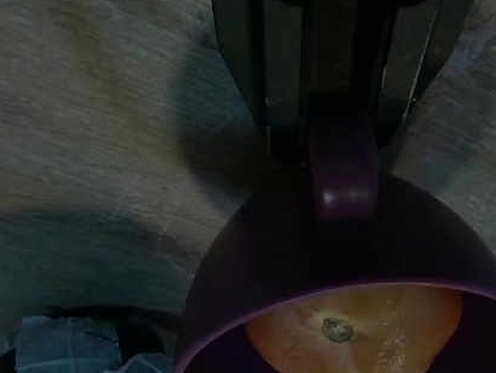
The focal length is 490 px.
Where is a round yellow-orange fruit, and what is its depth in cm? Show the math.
Location: (349, 343)
Opposite edges: (259, 353), (452, 333)
Size in pixels = √((452 - 259)² + (353 - 333)²) = 194 px
True size ≈ 5.2 cm
Distance from the camera = focal length · true size / size in pixels = 490 · 5.2 / 194 = 13.1 cm
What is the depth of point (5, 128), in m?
0.126
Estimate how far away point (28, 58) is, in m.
0.111
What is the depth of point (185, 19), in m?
0.106
